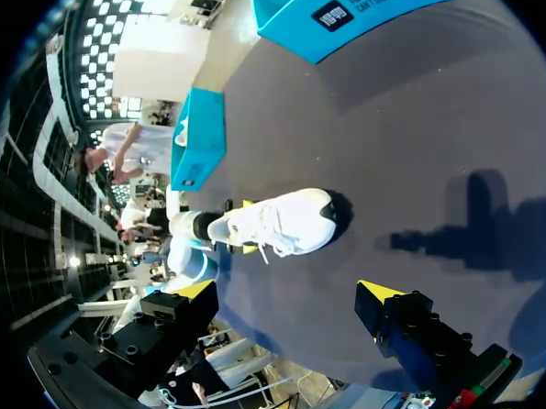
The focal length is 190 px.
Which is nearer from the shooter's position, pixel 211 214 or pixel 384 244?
pixel 384 244

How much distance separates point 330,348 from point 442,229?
0.990 ft

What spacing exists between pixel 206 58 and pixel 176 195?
4.297 m

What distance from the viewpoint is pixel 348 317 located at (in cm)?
26.8

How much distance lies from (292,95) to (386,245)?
343 mm

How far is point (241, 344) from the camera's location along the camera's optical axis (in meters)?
1.688

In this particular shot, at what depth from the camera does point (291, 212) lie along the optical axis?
282 mm

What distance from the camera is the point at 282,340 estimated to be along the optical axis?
16.19 inches

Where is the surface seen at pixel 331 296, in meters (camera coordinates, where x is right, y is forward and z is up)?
(0.101, 0.298, -0.160)

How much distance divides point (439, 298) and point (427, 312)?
18.7cm

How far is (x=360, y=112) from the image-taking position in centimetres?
25.1

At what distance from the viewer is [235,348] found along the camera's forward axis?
1601 mm

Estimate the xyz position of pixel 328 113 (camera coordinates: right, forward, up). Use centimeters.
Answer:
(9.2, 29.9, 16.0)

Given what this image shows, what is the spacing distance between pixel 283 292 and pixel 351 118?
0.374 m

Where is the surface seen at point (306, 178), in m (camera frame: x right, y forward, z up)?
(0.060, 0.346, 0.048)

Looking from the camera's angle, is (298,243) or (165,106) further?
(165,106)

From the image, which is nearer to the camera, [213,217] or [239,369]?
[213,217]

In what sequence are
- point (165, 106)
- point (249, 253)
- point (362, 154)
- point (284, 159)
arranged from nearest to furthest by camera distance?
point (362, 154) < point (284, 159) < point (249, 253) < point (165, 106)

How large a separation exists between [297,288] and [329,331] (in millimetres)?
112

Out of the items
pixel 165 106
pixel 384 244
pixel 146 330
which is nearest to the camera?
pixel 146 330

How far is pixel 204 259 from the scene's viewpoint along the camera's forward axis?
0.575m

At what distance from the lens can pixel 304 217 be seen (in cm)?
26.8

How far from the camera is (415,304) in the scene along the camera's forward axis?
0.200ft
